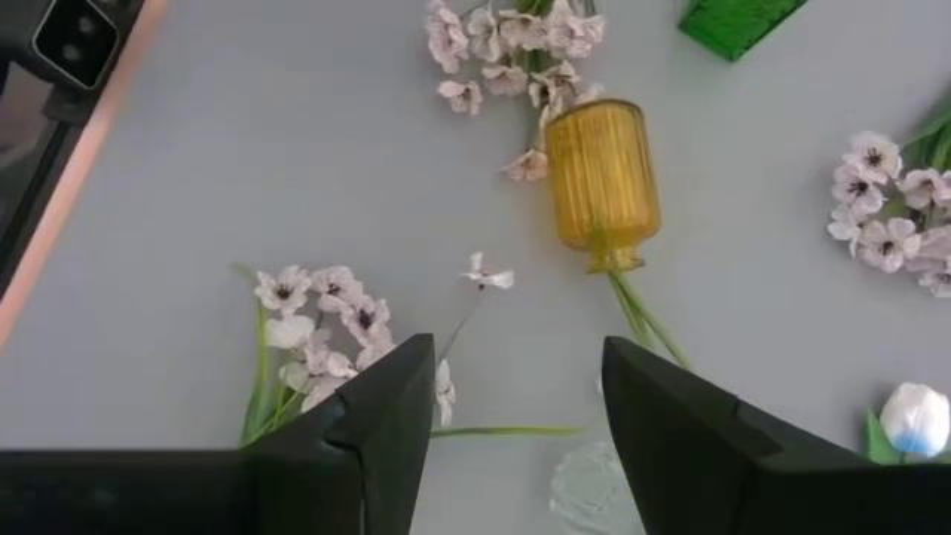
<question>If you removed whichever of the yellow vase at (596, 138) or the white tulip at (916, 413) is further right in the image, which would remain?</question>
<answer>the yellow vase</answer>
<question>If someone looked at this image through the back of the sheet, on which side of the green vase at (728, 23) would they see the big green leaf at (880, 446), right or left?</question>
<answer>left</answer>
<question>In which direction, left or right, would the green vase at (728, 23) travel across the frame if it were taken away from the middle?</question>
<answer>right</answer>
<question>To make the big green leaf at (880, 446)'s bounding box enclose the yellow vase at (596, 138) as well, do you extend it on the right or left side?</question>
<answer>left</answer>
